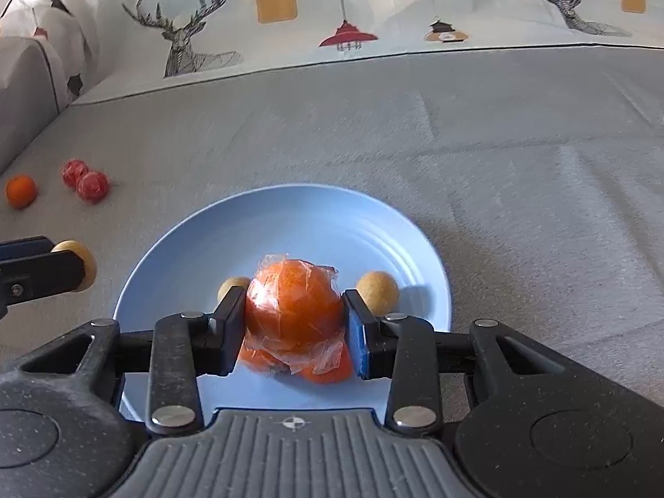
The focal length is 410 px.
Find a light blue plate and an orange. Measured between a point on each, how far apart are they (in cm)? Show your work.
Light blue plate: pixel (340, 228), depth ≈ 28.4 cm
Orange: pixel (294, 309), depth ≈ 12.9 cm
Offset in the image plane ≈ 3.6 cm
Depth offset = 28.4 − 12.9 = 15.5 cm
Total distance = √(offset in the image plane² + depth offset²) = √(3.6² + 15.5²) = 15.9 cm
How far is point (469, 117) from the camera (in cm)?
36.9
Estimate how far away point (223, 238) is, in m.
0.295
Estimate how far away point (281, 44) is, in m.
0.569
